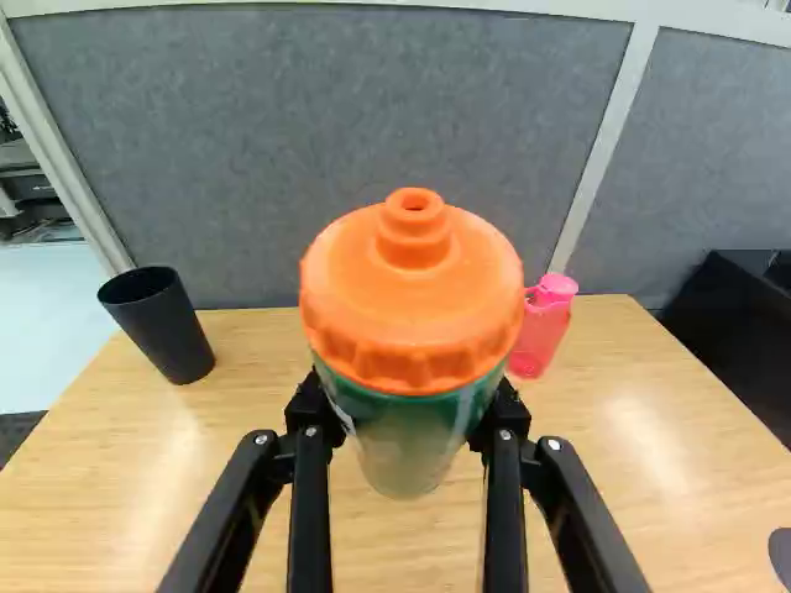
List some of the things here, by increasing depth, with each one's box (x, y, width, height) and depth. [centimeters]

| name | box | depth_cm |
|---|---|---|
| black cup | [98, 267, 117, 117] | 35.1 |
| pink plastic bottle | [508, 273, 70, 105] | 38.4 |

